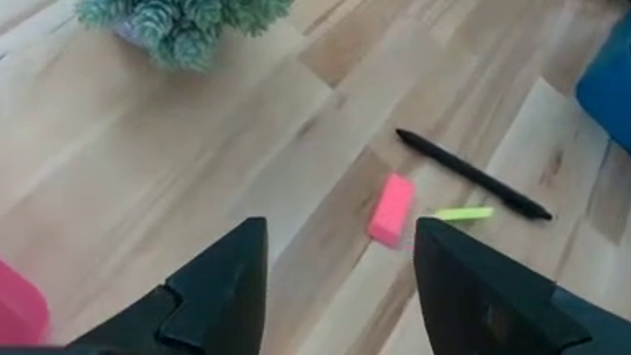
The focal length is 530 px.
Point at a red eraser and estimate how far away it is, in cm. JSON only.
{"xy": [398, 191], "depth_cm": 38.3}
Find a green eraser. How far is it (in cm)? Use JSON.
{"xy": [463, 214], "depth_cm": 38.0}
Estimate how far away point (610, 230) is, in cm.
44.9
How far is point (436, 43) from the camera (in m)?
0.464
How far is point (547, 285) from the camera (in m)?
0.074
